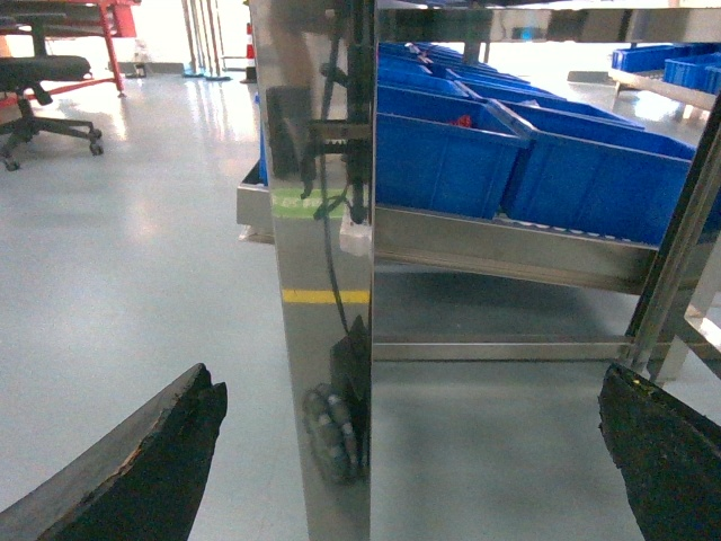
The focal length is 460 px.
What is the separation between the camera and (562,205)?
0.868 meters

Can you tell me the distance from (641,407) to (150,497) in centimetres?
8.9

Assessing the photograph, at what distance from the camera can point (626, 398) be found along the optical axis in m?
0.090

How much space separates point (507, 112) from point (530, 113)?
18.6cm

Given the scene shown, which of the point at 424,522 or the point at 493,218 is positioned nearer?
the point at 424,522

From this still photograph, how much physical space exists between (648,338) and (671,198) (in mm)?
271

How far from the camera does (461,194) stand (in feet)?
2.781

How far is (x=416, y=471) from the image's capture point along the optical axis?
735 mm

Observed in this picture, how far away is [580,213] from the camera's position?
0.877 meters

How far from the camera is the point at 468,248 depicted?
2.773 ft

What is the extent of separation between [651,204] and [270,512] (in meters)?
0.868

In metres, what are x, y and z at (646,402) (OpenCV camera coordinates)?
(0.052, 0.023, 0.085)

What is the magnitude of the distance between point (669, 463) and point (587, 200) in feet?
2.901

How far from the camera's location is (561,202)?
2.837 feet

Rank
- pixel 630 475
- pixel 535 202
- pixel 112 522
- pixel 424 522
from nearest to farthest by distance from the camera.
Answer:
pixel 112 522 → pixel 630 475 → pixel 424 522 → pixel 535 202

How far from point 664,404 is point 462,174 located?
2.576 feet

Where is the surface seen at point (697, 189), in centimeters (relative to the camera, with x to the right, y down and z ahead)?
(54.0, -15.0, 73.8)

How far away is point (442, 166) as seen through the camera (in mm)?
818

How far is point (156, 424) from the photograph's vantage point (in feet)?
0.248

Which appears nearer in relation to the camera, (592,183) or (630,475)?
(630,475)

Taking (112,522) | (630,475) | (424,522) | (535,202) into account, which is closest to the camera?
(112,522)

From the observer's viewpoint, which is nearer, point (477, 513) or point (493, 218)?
point (477, 513)

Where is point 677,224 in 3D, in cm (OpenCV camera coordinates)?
(53.3, -9.7, 77.7)
